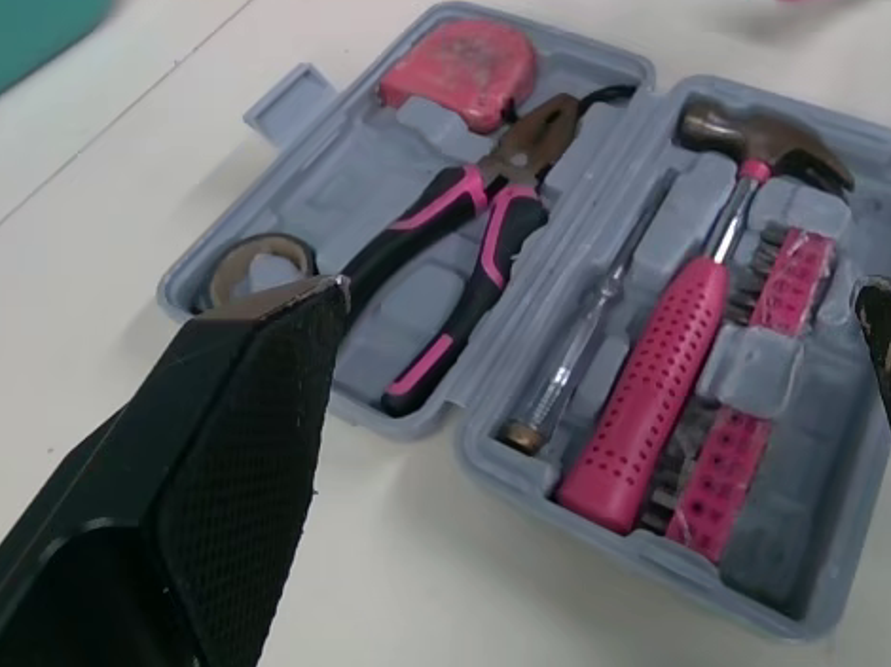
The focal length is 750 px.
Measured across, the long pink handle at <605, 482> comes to 2.2cm.
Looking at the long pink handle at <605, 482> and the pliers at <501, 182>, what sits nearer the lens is the long pink handle.
